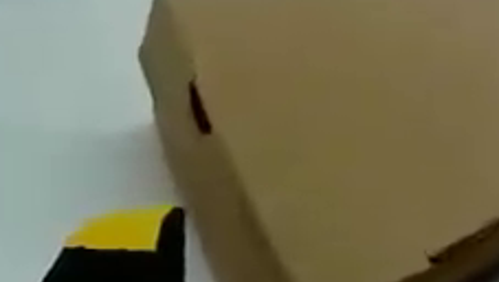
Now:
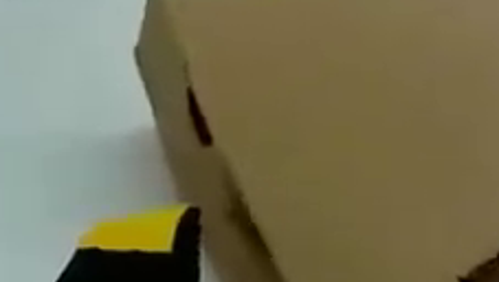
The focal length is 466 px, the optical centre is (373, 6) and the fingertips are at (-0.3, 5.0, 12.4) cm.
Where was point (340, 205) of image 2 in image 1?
[327, 184]
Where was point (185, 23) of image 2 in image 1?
[190, 26]
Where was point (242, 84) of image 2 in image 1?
[242, 80]
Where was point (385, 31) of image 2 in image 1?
[372, 37]
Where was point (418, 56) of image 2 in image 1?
[402, 59]
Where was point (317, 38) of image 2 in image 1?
[310, 41]
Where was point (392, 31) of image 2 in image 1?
[378, 37]
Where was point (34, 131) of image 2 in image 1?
[39, 126]
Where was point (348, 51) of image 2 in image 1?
[338, 53]
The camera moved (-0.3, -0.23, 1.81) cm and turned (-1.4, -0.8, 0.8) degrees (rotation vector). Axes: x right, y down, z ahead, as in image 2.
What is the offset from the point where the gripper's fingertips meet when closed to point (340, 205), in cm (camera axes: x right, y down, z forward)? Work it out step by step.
In image 1: (327, 184)
Lens distortion: noticeable, but triangulation still works here
Without the rotation = (327, 184) rotated by (1.4, 0.8, -0.8) degrees = (336, 171)
Shift in y = 171 − 205 = -34 px
Pixels from centre = 171 − 6 = 165 px
Depth = (focal length × move down − pixels from centre × move ahead) / shift = (466 × (-0.23) − 165 × 1.81) / (-34) = (-107.18 − 298.65) / (-34) = -405.83 / (-34) = 11.9 cm
Right of the camera ≈ -0.9 cm
Down from the camera ≈ 5.4 cm
Offset = (right, down, depth) − fingertips = (-0.9, 5.4, 11.9) − (-0.3, 5.0, 12.4) = (-0.6, 0.4, -0.5) cm
Between the fingers? yes
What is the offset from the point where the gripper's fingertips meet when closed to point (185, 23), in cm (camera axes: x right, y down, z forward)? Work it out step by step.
In image 1: (190, 26)
Lens distortion: too large to triangulate
Depth by eye ≈ 15.2 cm
Right of the camera ≈ -6.5 cm
Down from the camera ≈ 0.6 cm
Offset = (right, down, depth) − fingertips = (-6.5, 0.6, 15.2) − (-0.3, 5.0, 12.4) = (-6.2, -4.4, 2.8) cm
Between the fingers? no
